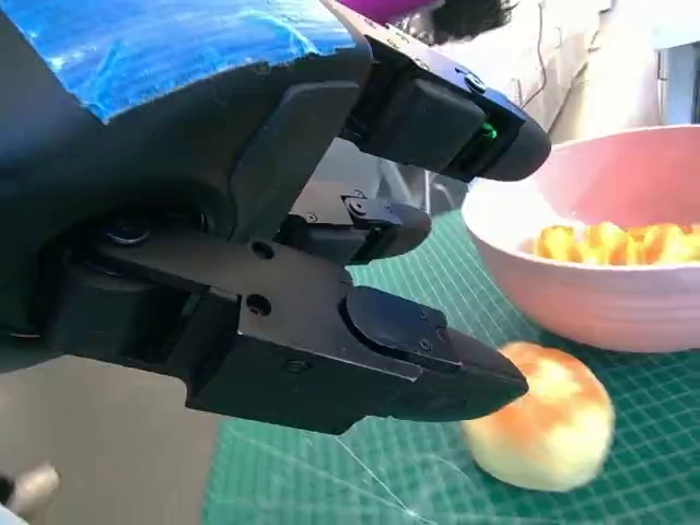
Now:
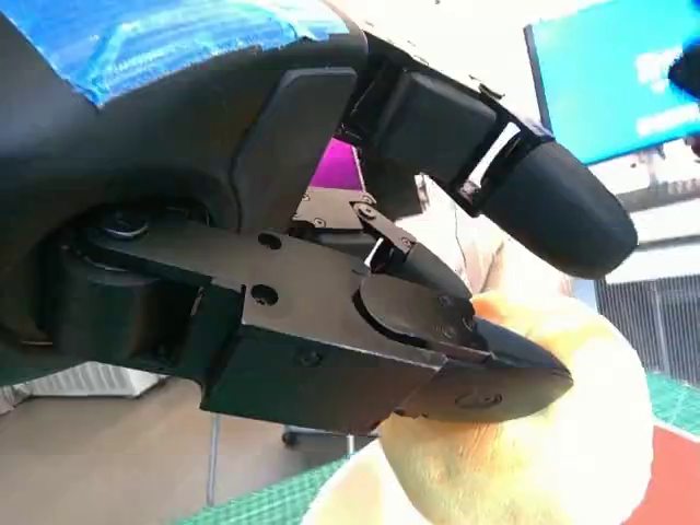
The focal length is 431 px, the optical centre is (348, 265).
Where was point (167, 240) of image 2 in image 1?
on the gripper
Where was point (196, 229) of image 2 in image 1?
on the gripper
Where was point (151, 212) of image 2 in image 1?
on the gripper
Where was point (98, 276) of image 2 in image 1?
on the gripper
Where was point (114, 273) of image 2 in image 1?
on the gripper
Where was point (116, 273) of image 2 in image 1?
on the gripper
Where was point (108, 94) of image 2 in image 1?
moved
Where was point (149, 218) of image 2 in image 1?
on the gripper
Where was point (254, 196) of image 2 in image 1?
on the gripper
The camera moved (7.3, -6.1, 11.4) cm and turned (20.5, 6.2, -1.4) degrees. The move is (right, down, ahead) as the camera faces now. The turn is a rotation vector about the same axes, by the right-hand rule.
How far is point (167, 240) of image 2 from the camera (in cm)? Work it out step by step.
Match in image 1: it moves with the camera, so can't triangulate
Estimated depth ≈ 6.1 cm
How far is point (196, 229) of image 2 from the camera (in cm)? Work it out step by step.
Match in image 1: it moves with the camera, so can't triangulate
Estimated depth ≈ 6.5 cm
